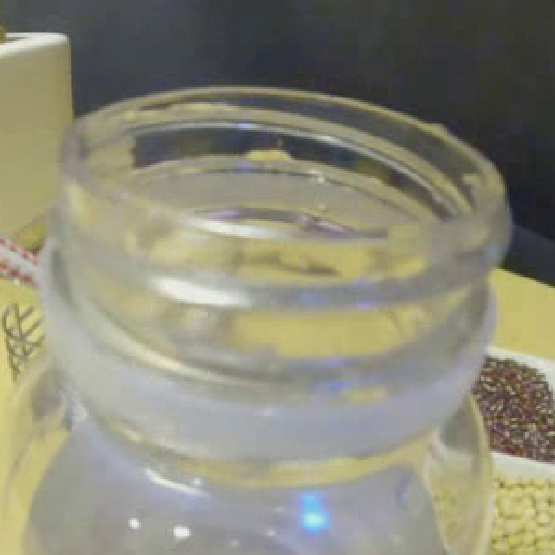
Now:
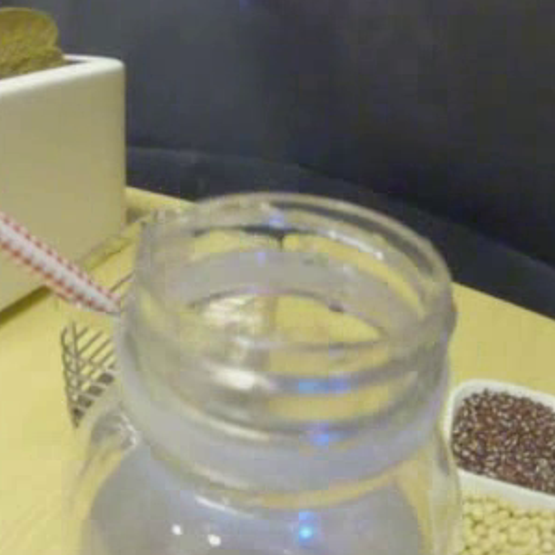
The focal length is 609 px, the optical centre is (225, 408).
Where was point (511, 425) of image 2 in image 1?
[496, 390]
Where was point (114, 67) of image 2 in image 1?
[56, 42]
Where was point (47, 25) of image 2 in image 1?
out of view
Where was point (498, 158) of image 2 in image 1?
[463, 120]
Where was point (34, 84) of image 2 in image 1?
out of view
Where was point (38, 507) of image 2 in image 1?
out of view
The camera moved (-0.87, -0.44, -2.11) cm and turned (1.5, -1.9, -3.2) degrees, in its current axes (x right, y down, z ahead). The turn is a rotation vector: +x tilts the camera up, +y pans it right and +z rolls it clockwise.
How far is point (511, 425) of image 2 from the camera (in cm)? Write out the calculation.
Match in image 1: (496, 390)
Lens distortion: too large to triangulate
Depth by eye ≈ 29.9 cm
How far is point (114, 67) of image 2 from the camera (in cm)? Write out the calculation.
Match in image 1: (56, 42)
Lens distortion: too large to triangulate
Depth by eye ≈ 35.5 cm
